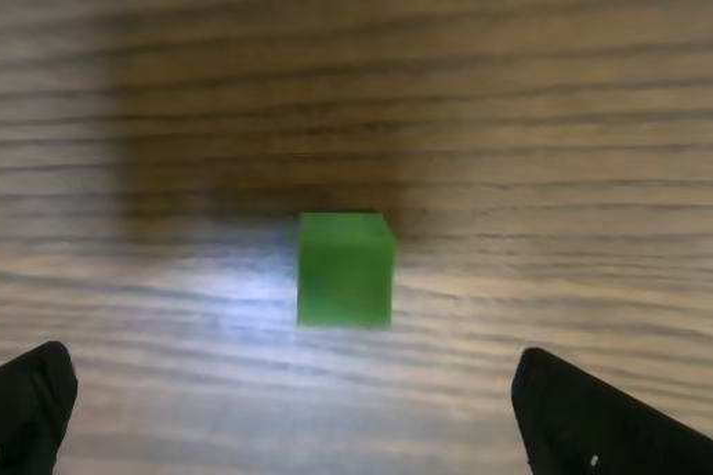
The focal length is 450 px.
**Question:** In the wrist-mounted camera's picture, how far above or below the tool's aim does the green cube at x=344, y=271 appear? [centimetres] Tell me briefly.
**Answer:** A correction of 0.5 centimetres up.

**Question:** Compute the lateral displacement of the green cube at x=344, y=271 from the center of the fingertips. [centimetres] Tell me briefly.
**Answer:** Roughly 1.4 centimetres to the right.

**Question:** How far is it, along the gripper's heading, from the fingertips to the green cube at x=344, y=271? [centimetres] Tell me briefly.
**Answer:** Close to 3.2 centimetres.

